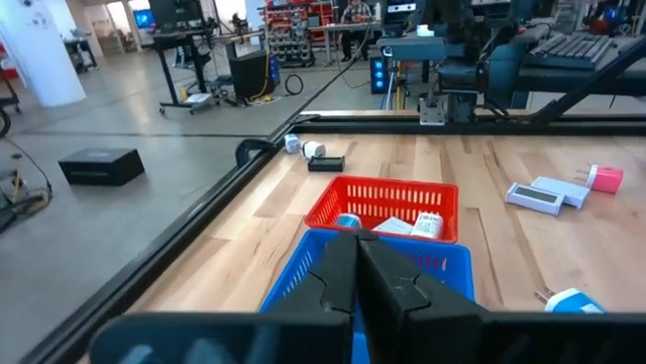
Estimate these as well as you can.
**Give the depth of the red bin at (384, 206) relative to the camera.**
16.5 in

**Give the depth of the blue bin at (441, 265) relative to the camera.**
11.7 in

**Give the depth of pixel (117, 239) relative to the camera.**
70.9 in

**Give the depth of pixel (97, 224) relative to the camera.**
76.6 in

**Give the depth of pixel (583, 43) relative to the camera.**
36.3 in

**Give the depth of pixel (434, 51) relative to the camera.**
37.8 in

